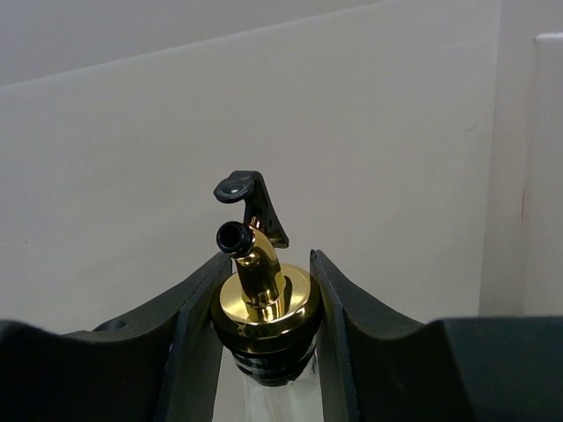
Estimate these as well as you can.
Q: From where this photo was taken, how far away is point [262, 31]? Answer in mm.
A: 265 millimeters.
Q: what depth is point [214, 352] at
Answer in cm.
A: 10.8 centimeters.
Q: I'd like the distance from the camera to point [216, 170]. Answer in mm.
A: 286 millimeters.
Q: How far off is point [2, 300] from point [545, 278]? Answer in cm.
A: 54.1 centimeters.
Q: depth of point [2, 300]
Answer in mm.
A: 272 millimeters.
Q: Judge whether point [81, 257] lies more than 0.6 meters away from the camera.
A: No.
